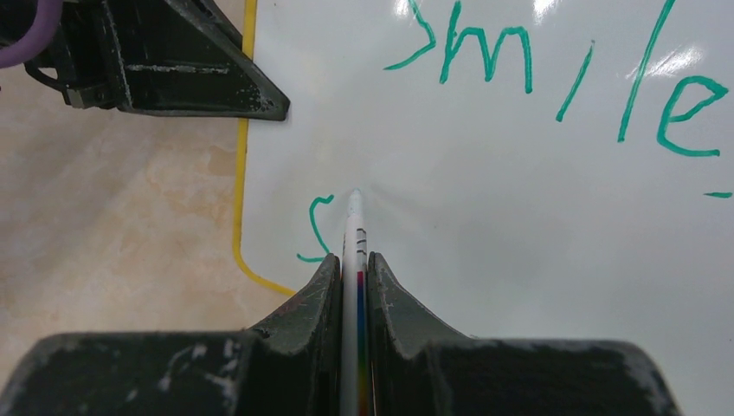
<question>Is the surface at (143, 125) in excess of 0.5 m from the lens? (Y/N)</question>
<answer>N</answer>
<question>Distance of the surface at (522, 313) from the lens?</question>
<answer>0.231 m</answer>
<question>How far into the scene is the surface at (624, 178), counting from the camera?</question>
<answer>0.177 m</answer>
